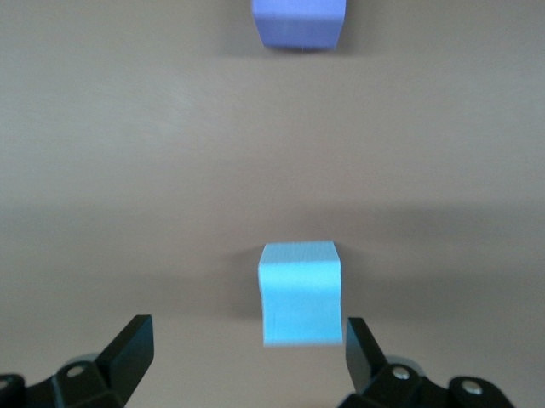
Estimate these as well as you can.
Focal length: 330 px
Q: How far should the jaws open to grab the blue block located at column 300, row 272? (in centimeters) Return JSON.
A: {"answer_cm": 5.3}
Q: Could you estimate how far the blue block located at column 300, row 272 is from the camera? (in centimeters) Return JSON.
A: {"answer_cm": 22.1}
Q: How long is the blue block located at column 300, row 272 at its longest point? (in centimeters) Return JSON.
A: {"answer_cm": 8.2}
